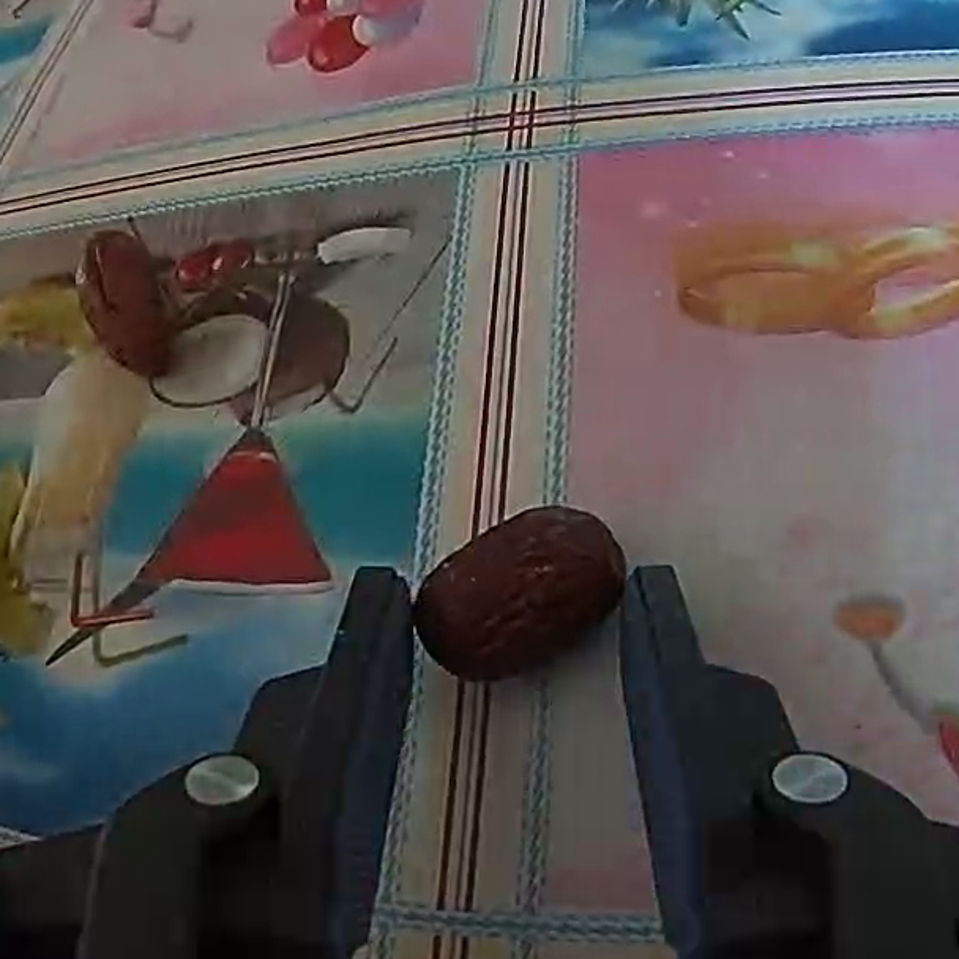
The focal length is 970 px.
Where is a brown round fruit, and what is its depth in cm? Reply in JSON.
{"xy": [503, 604], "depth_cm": 11.6}
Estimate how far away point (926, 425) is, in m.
0.13
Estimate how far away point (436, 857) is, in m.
0.11
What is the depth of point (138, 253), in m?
0.17
